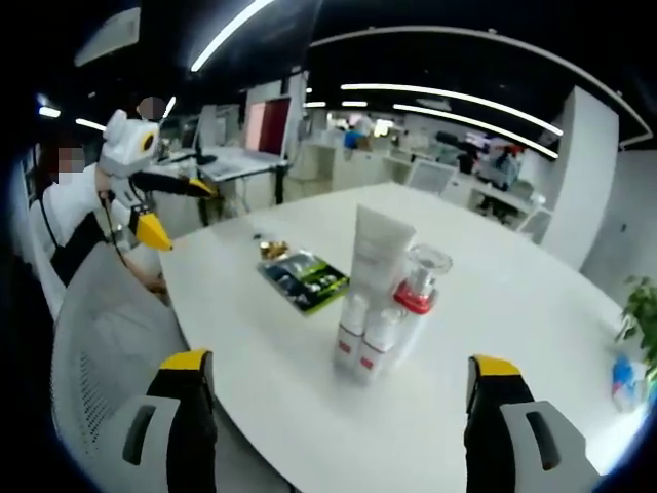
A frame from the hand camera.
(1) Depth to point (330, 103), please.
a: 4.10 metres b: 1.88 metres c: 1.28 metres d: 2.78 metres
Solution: a
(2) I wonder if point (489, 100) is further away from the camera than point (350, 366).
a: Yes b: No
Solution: a
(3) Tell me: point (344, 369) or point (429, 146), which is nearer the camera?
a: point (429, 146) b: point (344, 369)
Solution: b
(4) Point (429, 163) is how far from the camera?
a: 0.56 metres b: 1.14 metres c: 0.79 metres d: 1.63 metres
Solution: d
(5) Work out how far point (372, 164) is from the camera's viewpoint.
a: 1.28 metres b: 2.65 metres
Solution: b
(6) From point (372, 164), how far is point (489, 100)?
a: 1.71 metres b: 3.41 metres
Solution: b
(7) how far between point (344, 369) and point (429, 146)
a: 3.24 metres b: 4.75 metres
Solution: b
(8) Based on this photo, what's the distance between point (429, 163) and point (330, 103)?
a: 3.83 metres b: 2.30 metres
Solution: a
